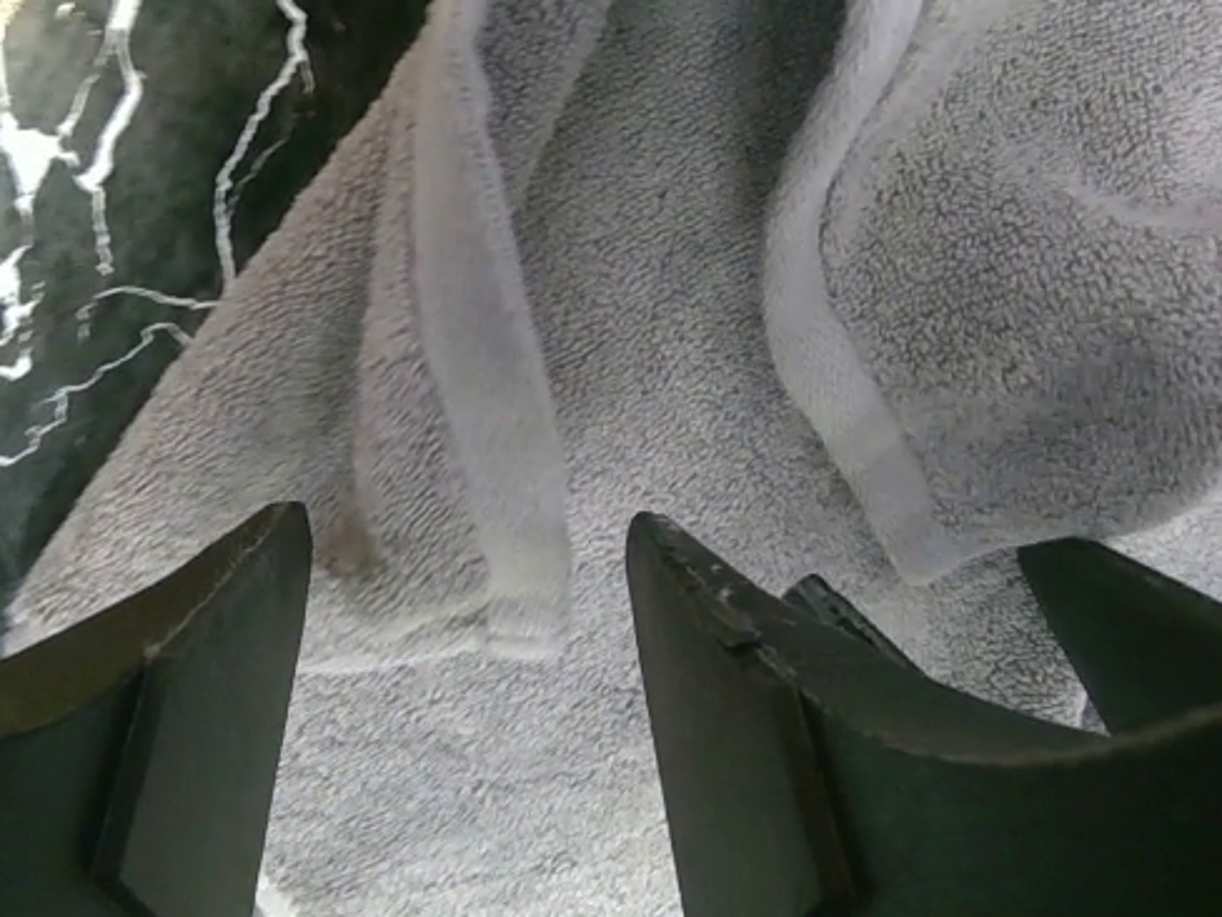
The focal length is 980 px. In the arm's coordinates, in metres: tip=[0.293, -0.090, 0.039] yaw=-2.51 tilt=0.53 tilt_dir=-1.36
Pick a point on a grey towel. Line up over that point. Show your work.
Grey towel: at (674, 256)
Spot straight below the gripper: (450, 503)
Error right in the image ≈ 0.043 m
Error up in the image ≈ 0.035 m
Image right, in the arm's axes = (cos(yaw), sin(yaw)) = (cos(-2.51), sin(-2.51)) = (-0.807, -0.590)
Image up, in the arm's axes = (-sin(yaw), cos(yaw)) = (0.590, -0.807)
Move = error right · image right + error up · image up = 0.043 · (-0.807, -0.590) + 0.035 · (0.590, -0.807) = (-0.014, -0.054) m
Target = tip + move = (0.293, -0.090) + (-0.014, -0.054) = (0.279, -0.144) m
Length of the move = √((-0.014)² + (-0.054)²) = 0.056 m
Lined up already (within 0.02 m)? 0.056 ≥ 0.02, so no
